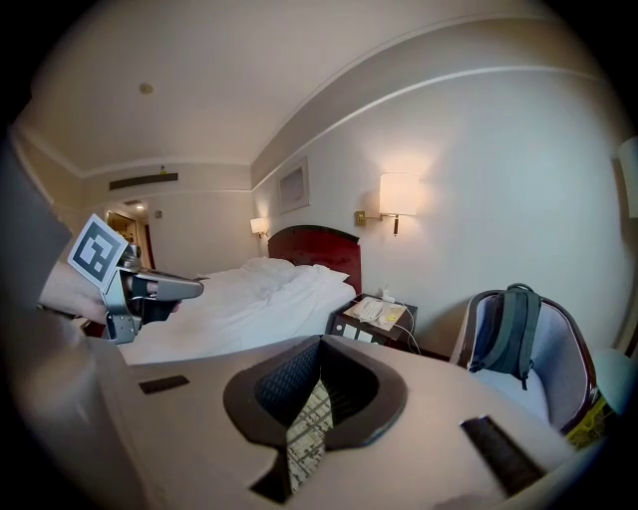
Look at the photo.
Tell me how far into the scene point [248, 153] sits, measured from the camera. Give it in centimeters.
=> roughly 260.4 centimeters
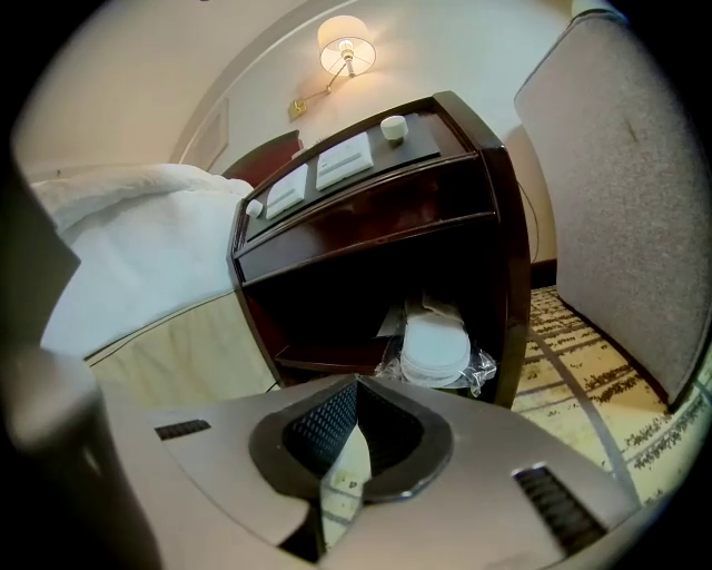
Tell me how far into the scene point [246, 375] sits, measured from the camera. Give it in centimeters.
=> roughly 34.9 centimeters
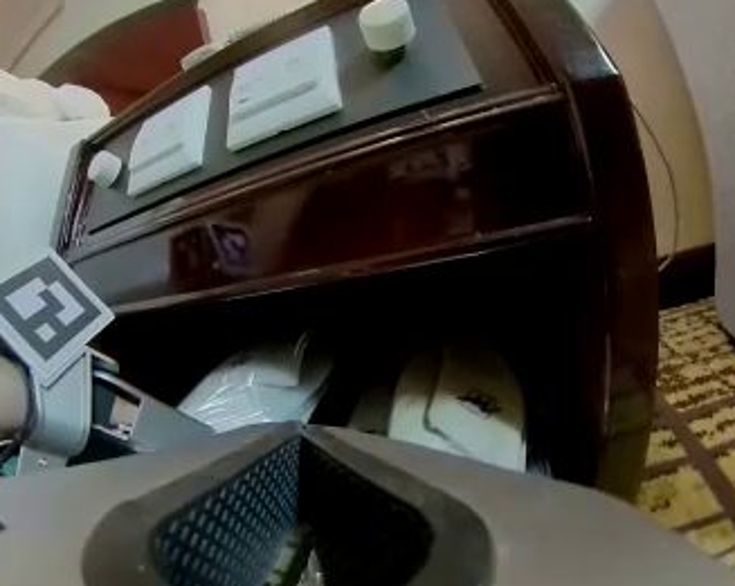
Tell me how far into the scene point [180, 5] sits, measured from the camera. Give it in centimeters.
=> roughly 62.4 centimeters
